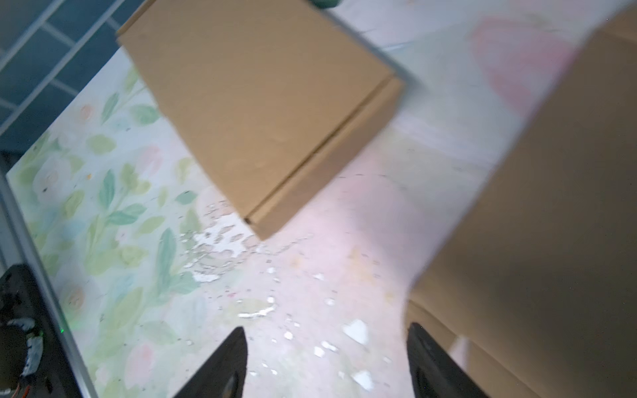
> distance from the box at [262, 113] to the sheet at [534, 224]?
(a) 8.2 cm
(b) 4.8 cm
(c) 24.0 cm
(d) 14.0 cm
(c) 24.0 cm
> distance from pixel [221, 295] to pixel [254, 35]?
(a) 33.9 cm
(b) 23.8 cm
(b) 23.8 cm
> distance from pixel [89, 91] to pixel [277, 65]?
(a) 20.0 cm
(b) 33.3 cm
(b) 33.3 cm
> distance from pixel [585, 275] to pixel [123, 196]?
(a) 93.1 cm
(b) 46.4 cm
(b) 46.4 cm
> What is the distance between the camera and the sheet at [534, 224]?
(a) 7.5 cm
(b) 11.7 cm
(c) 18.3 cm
(c) 18.3 cm
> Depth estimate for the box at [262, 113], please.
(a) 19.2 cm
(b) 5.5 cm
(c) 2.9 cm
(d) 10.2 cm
(a) 19.2 cm
